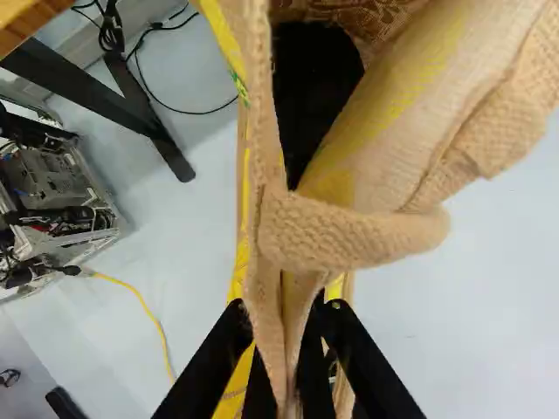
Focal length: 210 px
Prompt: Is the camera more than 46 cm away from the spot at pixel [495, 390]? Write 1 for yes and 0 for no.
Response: 1

